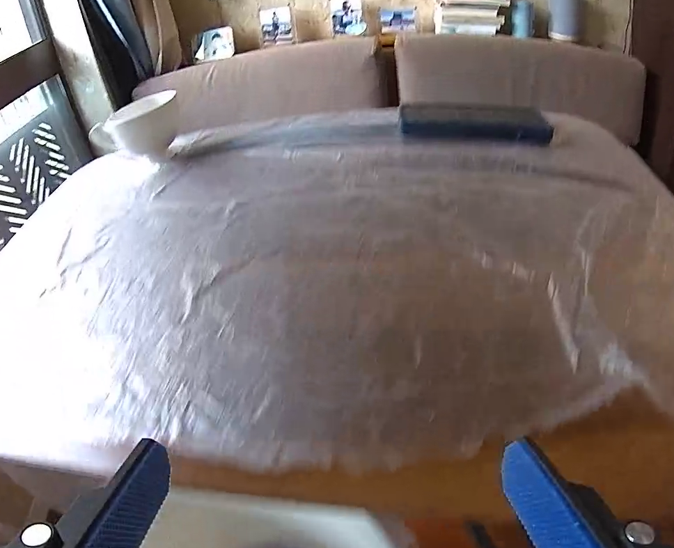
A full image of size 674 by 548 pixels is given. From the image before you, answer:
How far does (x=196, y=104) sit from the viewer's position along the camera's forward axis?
144.1 centimetres

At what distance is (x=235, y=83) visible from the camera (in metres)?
1.39

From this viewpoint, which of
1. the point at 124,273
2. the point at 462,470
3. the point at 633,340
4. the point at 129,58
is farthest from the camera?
the point at 129,58

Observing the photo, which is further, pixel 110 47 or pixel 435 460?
pixel 110 47

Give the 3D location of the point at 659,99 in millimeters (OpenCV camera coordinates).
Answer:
(1201, -713, 1195)

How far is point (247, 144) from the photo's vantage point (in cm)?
46.0

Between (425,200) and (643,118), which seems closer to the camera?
(425,200)

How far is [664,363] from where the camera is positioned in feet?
0.60

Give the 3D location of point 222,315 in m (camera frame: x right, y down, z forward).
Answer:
(-0.071, 0.025, 0.259)

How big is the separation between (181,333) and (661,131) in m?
1.74

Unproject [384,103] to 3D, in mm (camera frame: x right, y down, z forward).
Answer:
(163, -601, 1420)

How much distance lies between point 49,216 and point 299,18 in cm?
143.5

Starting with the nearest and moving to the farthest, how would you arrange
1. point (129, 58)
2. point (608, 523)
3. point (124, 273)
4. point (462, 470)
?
point (608, 523) → point (462, 470) → point (124, 273) → point (129, 58)

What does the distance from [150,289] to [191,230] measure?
0.07 metres

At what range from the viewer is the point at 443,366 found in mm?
209

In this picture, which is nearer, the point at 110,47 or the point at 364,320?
the point at 364,320

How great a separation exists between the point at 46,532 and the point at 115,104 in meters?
1.72

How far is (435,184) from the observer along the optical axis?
13.43 inches

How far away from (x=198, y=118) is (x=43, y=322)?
1.37m

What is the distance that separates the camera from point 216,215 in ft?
1.15

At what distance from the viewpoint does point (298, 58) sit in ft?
4.34

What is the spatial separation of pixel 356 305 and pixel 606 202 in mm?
231

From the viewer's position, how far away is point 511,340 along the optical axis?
21.5 centimetres
